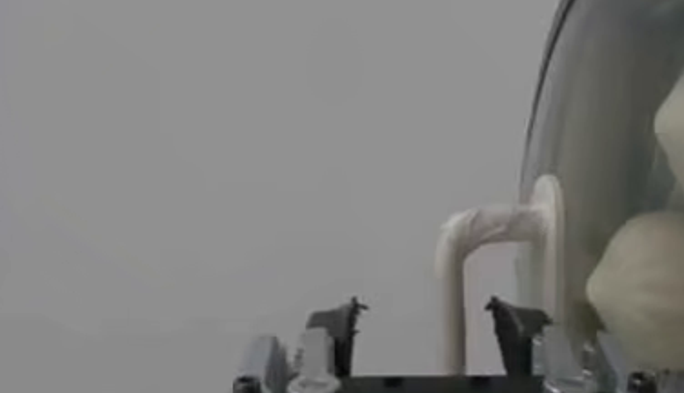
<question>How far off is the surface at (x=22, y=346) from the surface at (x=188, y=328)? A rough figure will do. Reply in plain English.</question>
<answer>roughly 133mm</answer>
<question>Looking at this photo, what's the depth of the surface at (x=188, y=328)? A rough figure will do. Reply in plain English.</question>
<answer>Close to 515mm.</answer>
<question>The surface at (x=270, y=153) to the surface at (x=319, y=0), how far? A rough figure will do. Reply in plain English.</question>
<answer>Around 140mm.</answer>
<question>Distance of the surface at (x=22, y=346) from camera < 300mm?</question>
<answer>No.</answer>
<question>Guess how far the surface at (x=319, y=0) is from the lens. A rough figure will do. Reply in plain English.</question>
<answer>523mm.</answer>
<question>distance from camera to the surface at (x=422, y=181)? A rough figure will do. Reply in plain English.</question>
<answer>It's about 515mm away.</answer>
